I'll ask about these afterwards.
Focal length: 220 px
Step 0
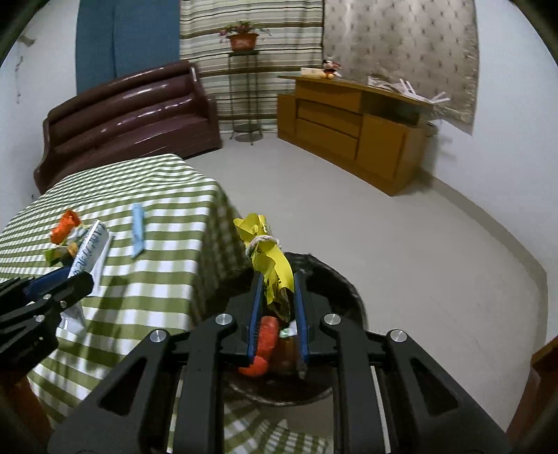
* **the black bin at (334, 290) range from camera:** 309 mm.
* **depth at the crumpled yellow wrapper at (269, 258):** 130 mm.
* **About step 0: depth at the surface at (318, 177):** 1495 mm.
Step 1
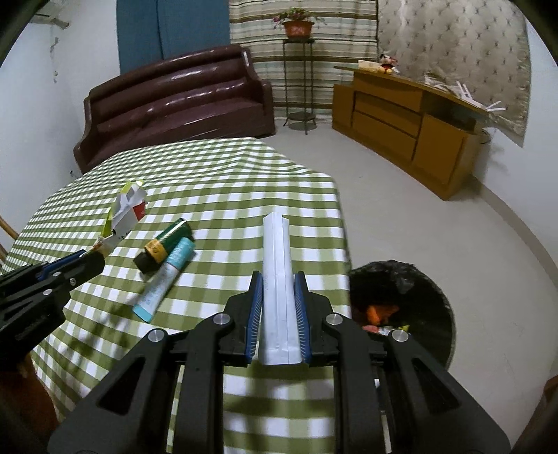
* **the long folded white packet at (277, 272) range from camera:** 117 mm.
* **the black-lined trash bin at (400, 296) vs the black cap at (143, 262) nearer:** The black cap.
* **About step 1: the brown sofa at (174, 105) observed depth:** 1640 mm.
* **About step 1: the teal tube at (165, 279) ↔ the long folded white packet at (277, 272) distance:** 117 mm.
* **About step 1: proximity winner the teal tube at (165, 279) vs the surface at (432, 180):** The teal tube at (165, 279).
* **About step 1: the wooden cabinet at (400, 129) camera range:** 1238 mm.
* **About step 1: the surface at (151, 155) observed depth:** 453 mm.
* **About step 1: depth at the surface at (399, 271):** 279 mm.
